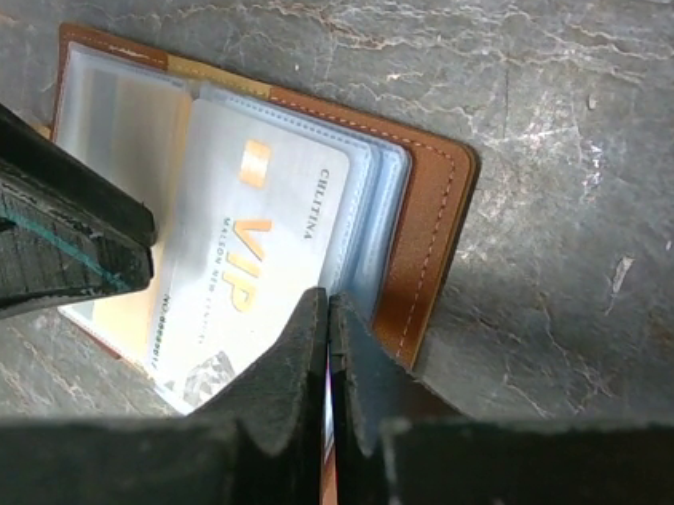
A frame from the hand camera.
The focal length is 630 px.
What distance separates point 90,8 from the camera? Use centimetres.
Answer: Roughly 20.9 cm.
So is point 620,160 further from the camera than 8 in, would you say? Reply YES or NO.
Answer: NO
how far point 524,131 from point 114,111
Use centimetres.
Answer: It comes to 13.5 cm.
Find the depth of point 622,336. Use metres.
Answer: Approximately 0.122 m.
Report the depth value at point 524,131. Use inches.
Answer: 5.0 in, roughly.
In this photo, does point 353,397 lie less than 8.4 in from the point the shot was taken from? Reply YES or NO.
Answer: YES
